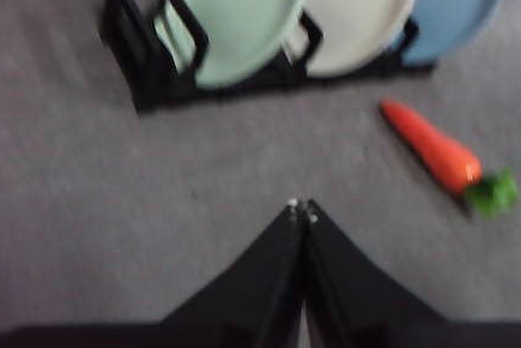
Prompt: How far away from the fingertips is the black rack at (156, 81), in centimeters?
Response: 37.9 centimeters.

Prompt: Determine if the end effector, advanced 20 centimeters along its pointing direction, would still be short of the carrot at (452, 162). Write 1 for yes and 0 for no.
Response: 1

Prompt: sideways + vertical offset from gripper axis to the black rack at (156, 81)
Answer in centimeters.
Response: Left: 13.0 centimeters / down: 7.5 centimeters.

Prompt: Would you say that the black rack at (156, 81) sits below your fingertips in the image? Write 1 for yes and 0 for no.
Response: 0.

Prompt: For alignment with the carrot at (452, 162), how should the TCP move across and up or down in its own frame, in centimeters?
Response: Right: 15.0 centimeters / down: 17.1 centimeters.

